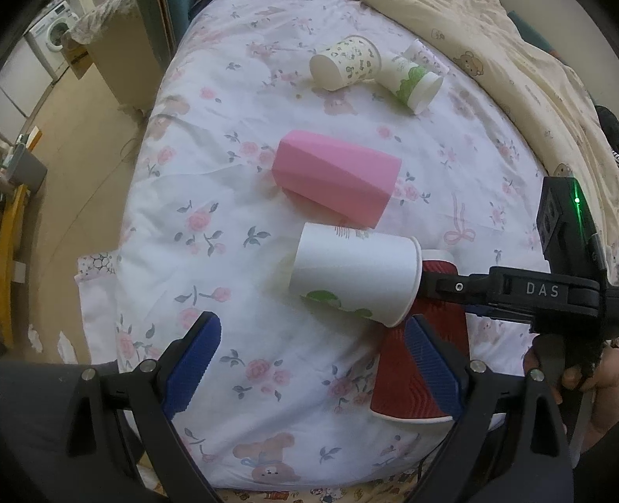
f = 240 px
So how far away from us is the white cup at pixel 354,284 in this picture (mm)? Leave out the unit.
154

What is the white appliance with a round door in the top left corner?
A washing machine

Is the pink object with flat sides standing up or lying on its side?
It is lying on its side.

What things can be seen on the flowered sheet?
A pink cup, a red cup, a mostly white cup and two small patterned cups

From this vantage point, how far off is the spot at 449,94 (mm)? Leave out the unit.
302

